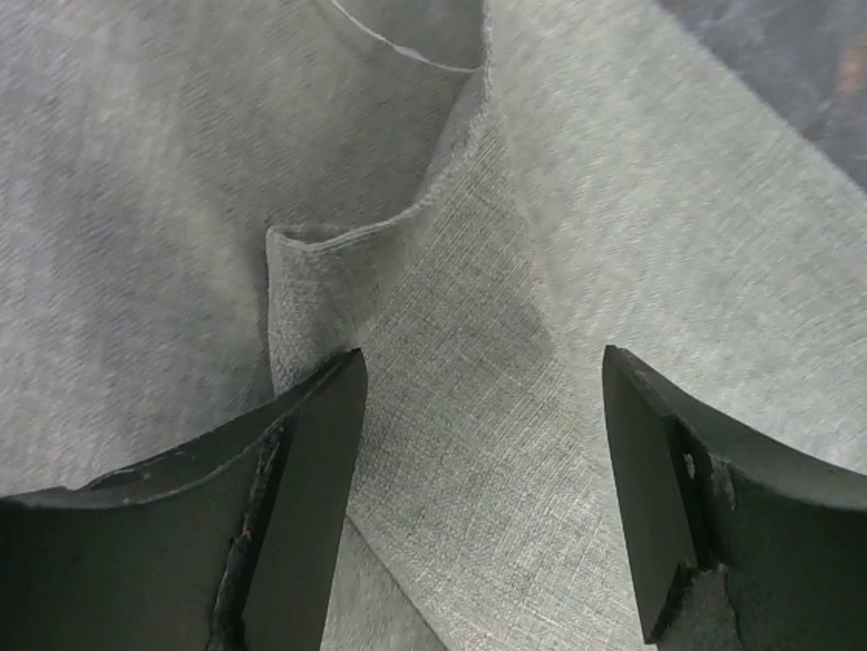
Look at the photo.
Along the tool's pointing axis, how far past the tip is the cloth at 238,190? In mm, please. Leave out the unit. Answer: 27
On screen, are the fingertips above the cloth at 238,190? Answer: no
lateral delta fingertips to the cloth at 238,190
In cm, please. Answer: left by 5.7
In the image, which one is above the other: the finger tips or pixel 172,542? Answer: the finger tips
